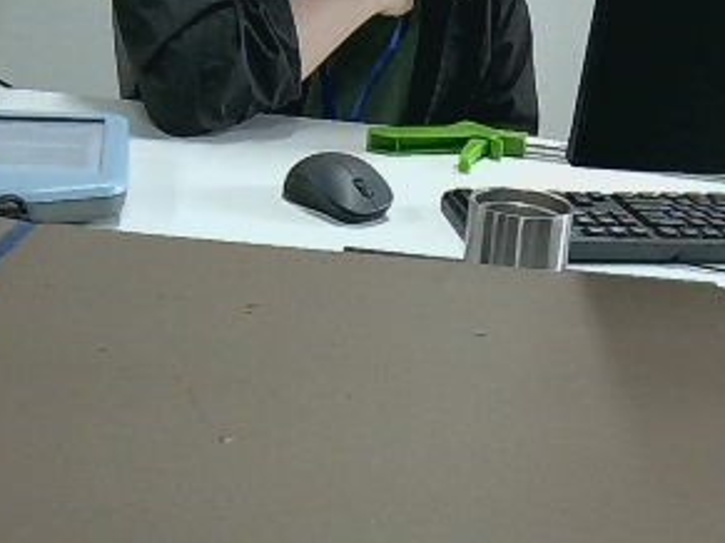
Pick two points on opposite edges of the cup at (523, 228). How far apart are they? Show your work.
Physical size ≈ 5.5 cm
Opposite edges: (466, 223), (568, 232)
Size in pixels = √((568 − 466)² + (232 − 223)²) = 102 px
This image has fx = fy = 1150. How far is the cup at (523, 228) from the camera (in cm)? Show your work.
Depth = focal length × physical size ÷ size in pixels = 1150 × 5.5 ÷ 102 = 62.0 cm
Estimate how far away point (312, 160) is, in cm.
97.0
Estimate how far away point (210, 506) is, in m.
0.364
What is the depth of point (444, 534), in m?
0.365
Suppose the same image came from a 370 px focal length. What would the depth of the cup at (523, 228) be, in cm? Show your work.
Depth = focal length × physical size ÷ size in pixels = 370 × 5.5 ÷ 102 = 20.0 cm
